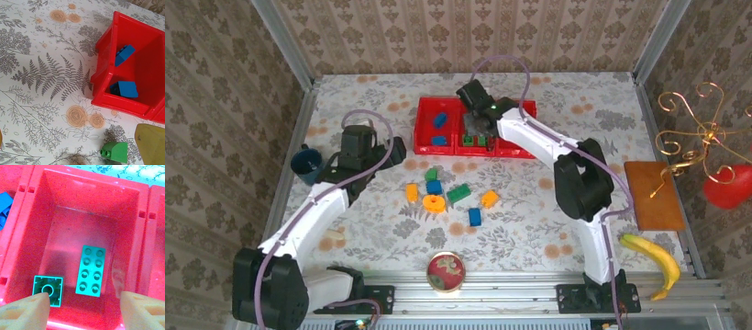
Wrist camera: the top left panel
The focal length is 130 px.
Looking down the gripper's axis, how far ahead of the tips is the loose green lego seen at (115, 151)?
approximately 3 in

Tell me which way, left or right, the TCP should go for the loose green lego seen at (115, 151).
right

